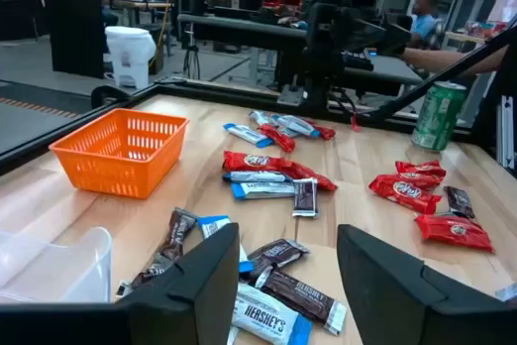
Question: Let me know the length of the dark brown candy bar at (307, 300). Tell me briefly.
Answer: 2.7 in.

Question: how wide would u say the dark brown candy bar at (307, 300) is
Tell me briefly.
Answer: Something like 0.9 in.

